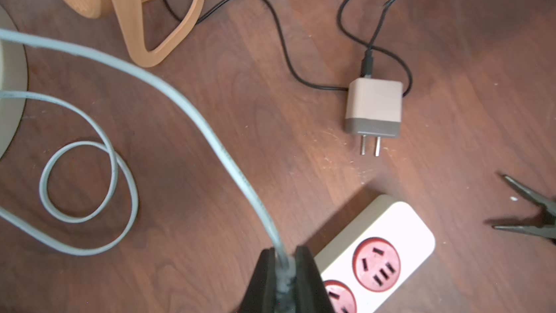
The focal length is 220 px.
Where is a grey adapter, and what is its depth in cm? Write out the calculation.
Location: (374, 98)
Edges: (346, 113), (400, 120)
Span in the image = √((400 − 346)² + (120 − 113)²) = 54 px
Actual span ≈ 4.4 cm
Distance = focal length × actual span ÷ span in the image = 220 × 4.4 ÷ 54 = 17.9 cm
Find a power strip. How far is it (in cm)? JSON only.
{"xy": [383, 245], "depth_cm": 17.2}
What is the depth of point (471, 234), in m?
0.202
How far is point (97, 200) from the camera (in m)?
0.201
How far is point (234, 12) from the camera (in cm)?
22.0
